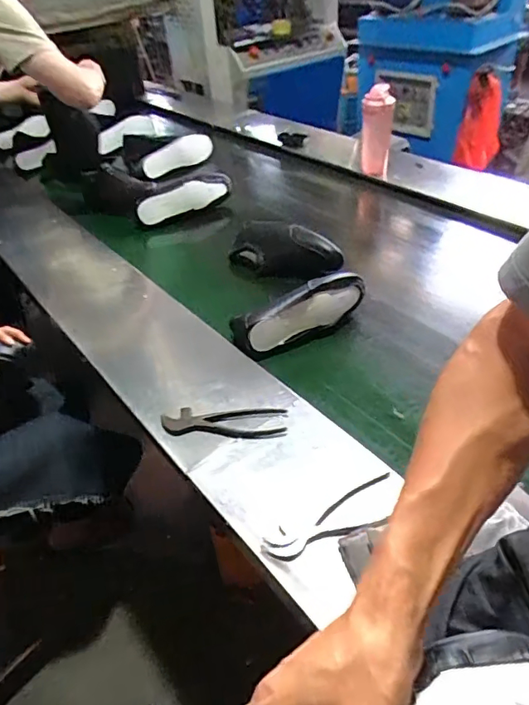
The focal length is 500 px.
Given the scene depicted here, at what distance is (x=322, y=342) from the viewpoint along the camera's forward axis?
0.977 m

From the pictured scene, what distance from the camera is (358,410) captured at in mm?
823

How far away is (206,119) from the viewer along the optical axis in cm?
223.2

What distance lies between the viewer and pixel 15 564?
125.9 centimetres

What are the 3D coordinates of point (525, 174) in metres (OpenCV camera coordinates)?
(0.913, -0.622, 1.746)

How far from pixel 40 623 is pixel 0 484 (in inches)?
20.32

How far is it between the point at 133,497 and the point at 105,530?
318mm

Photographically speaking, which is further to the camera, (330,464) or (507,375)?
(330,464)

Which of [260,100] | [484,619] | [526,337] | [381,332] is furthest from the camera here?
[260,100]

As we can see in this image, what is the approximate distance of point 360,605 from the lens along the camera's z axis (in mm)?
306

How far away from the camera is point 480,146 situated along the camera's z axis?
2.473 m

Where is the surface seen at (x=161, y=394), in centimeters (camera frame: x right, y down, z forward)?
(-17.2, 7.0, 83.4)

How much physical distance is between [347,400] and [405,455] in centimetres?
16.0

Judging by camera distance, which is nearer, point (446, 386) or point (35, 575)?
point (446, 386)

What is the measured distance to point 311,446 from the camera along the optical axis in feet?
2.426

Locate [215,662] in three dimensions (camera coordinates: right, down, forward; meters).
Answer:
(-0.122, 0.776, 1.251)

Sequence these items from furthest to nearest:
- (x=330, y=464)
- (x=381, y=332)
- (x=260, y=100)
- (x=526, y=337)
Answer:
(x=260, y=100)
(x=381, y=332)
(x=330, y=464)
(x=526, y=337)

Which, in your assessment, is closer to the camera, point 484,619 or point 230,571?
point 484,619

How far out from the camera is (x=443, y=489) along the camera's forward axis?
1.106ft

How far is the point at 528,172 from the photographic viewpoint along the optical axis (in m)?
1.726

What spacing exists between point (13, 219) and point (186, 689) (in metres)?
1.358

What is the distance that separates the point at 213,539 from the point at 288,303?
818 mm

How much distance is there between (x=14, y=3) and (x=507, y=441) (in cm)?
147.1
